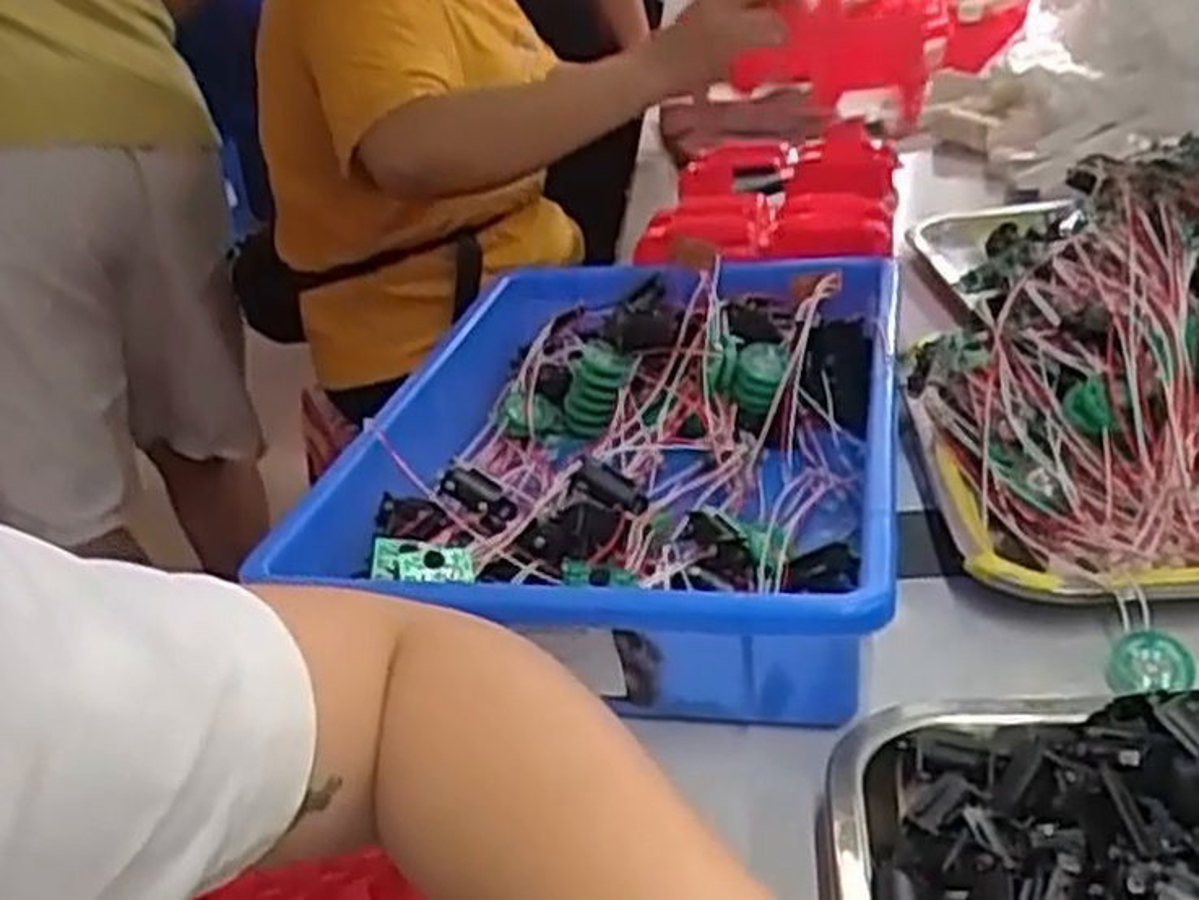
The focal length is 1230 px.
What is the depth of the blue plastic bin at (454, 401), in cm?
60.7
